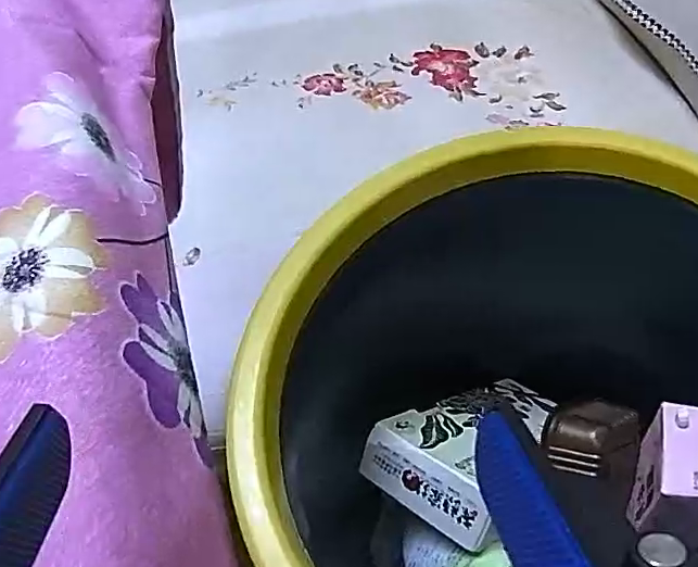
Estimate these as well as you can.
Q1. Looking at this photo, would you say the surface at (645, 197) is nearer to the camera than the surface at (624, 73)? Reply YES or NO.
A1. YES

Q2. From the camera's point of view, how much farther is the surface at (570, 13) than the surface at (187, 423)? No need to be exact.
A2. It's 1.00 m deeper.

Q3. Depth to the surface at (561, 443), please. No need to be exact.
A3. The depth is 0.28 m.

